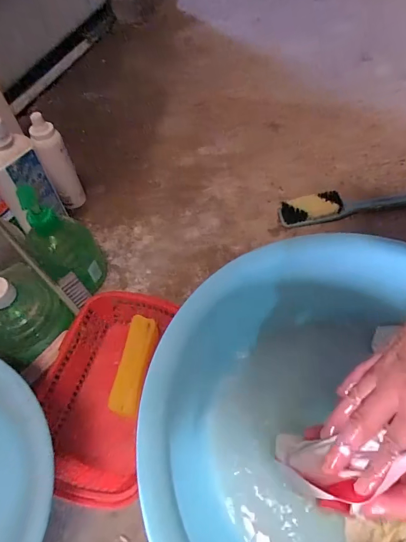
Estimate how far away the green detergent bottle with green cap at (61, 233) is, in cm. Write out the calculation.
Opposite edges: (19, 184), (97, 290)
True size: about 16.5 cm
Size in pixels = sqrt((97 - 19)^2 + (290 - 184)^2) = 132 px
Focal length: about 360 px
Distance from the camera = focal length * true size / size in pixels = 360 * 16.5 / 132 = 45.0 cm
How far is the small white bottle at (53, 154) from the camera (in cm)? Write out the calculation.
Opposite edges: (32, 112), (79, 208)
True size: about 16.1 cm
Size in pixels = sqrt((79 - 32)^2 + (208 - 112)^2) = 107 px
Distance from the camera = focal length * true size / size in pixels = 360 * 16.1 / 107 = 54.2 cm
